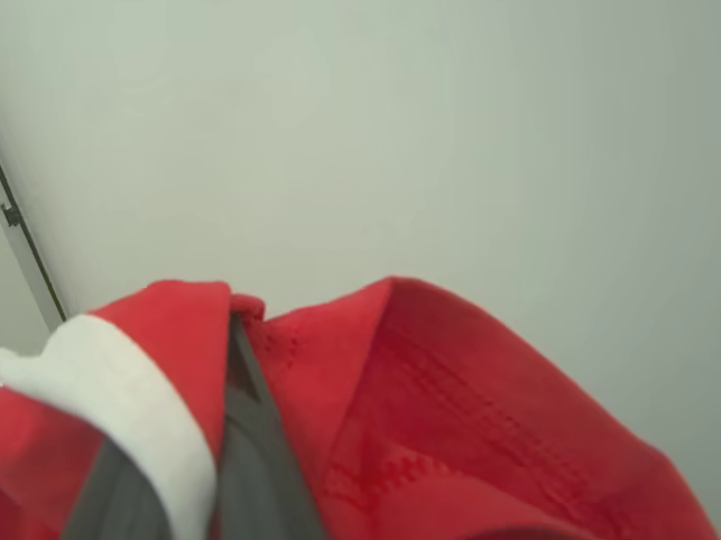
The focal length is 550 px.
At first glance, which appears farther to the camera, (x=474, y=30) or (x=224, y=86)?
(x=224, y=86)

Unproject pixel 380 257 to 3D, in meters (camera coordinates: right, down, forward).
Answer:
(0.018, -0.012, 0.546)

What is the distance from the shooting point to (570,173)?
45.0 centimetres

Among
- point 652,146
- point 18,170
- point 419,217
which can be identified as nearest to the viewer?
point 652,146

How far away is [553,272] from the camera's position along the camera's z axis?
488 mm

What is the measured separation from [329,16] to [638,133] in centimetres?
24.2

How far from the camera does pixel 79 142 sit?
0.64m

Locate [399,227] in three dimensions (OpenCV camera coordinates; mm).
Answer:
(33, -38, 524)

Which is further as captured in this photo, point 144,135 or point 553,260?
point 144,135

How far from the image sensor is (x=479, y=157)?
1.542 ft

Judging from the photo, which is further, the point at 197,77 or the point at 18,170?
the point at 18,170

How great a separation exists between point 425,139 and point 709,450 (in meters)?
0.34

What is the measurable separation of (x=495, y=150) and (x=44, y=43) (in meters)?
0.52

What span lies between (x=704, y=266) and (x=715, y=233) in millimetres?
25

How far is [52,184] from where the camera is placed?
694 mm

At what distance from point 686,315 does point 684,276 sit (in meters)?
0.03

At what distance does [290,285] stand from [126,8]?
1.095ft

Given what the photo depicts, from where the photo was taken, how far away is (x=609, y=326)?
1.601 ft

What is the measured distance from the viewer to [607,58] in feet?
1.35

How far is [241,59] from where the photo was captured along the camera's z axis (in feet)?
1.68

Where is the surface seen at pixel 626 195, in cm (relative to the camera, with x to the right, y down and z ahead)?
(18.2, -5.1, 44.2)

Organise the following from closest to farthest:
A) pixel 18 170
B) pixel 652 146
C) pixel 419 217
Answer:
pixel 652 146, pixel 419 217, pixel 18 170

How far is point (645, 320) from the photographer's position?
47.6 cm
